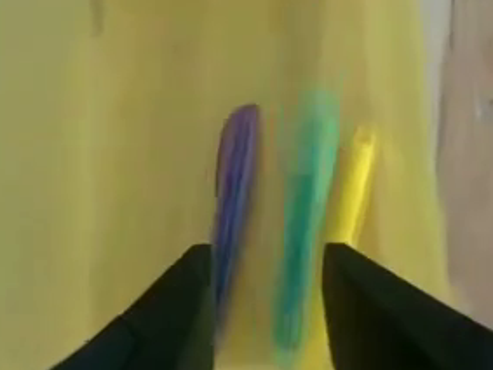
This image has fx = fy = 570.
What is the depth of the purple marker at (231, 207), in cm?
20.6
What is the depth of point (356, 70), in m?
0.208
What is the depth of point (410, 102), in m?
0.203
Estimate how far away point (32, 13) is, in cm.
24.1
